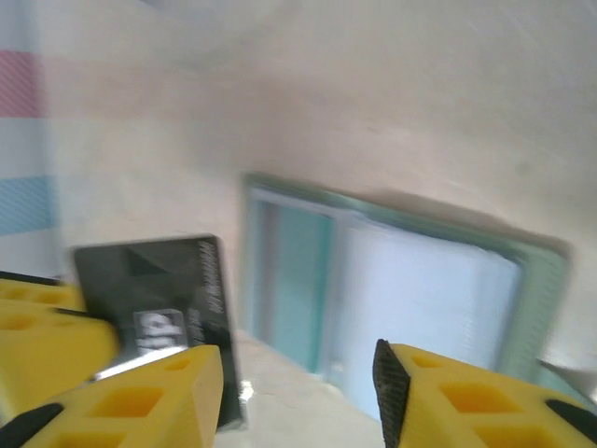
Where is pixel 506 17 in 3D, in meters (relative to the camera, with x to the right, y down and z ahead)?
(0.068, -0.066, 0.116)

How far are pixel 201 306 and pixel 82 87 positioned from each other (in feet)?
1.14

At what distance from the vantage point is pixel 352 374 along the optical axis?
0.603 ft

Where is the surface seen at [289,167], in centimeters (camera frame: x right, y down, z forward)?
(-0.2, -3.0, 19.4)

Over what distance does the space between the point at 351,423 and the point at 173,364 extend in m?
0.15

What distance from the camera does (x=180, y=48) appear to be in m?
0.24

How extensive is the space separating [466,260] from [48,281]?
171 mm

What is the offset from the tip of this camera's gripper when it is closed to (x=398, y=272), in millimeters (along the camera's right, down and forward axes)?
(42, -16, 61)

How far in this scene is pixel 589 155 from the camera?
108 millimetres

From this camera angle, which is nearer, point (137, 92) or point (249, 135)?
point (249, 135)

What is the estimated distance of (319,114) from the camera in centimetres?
17.3

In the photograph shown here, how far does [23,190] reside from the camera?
550mm

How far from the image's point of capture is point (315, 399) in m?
0.21

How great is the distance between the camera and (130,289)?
132 millimetres

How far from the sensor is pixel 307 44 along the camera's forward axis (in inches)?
6.72

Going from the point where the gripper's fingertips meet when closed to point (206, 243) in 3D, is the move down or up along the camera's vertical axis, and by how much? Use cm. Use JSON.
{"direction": "up", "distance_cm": 2.9}

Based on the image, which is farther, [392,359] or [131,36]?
[131,36]

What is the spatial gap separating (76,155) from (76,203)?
2.64 inches

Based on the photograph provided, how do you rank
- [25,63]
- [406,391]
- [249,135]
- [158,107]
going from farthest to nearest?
[25,63], [158,107], [249,135], [406,391]

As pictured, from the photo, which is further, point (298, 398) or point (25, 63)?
point (25, 63)

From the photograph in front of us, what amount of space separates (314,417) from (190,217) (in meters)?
0.16

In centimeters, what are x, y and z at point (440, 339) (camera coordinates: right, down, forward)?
(5.9, 4.6, 14.8)

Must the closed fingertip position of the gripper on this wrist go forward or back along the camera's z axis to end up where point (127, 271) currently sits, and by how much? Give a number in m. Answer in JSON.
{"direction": "forward", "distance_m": 0.037}

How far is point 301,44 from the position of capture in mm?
173

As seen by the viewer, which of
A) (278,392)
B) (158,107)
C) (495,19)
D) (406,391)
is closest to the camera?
(406,391)

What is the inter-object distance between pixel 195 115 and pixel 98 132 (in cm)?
18.1

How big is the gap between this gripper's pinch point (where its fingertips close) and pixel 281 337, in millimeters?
118
